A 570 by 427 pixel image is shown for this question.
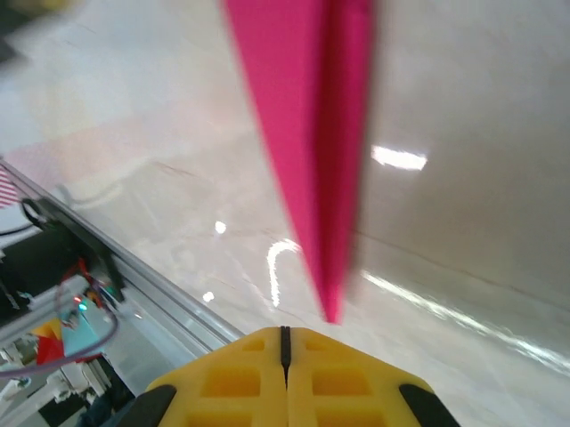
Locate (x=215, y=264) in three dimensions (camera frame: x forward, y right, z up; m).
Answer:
(0.177, -0.033, -0.025)

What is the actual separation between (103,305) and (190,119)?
348 mm

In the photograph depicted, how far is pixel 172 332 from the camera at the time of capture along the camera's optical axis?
0.302 metres

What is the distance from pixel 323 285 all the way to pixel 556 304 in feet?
0.195

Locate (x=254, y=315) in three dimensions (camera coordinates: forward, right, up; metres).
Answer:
(0.172, -0.013, -0.049)

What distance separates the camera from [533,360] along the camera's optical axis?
8.1 centimetres

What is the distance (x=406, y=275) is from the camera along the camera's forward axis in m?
0.095

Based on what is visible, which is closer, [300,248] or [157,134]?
[300,248]

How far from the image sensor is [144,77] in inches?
5.53

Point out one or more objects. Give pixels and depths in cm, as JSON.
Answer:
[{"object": "paper", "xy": [313, 133], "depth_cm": 9.3}]

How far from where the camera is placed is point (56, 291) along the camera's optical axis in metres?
0.366

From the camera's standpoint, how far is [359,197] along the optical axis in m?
0.094

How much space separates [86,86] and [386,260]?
0.178m

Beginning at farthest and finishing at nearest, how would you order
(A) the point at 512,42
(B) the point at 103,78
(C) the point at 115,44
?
(B) the point at 103,78
(C) the point at 115,44
(A) the point at 512,42

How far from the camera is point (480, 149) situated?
6.8cm

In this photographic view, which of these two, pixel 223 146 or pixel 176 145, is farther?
pixel 176 145

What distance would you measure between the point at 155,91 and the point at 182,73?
0.024 m

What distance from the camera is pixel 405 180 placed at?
82 millimetres
